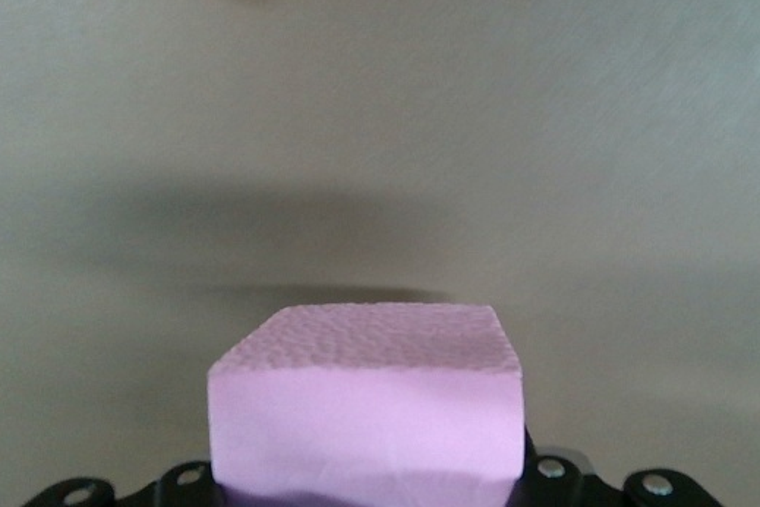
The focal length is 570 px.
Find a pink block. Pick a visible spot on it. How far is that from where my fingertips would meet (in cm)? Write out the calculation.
Where the fingertips would meet: at (386, 411), depth ~ 16.4 cm
Pink block: at (366, 422), depth ~ 10.2 cm
Forward = object depth - fingertip depth = 10.2 - 16.4 = -6.2 cm
Right of the fingertips ~ 0.1 cm
Down from the fingertips ~ -2.1 cm
Straight-line distance = sqrt(forward**2 + right**2 + down**2) = sqrt((-6.2)**2 + 0.1**2 + (-2.1)**2) = 6.5 cm
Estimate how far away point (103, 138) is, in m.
0.21
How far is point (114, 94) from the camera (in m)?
0.20
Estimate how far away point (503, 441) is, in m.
0.10
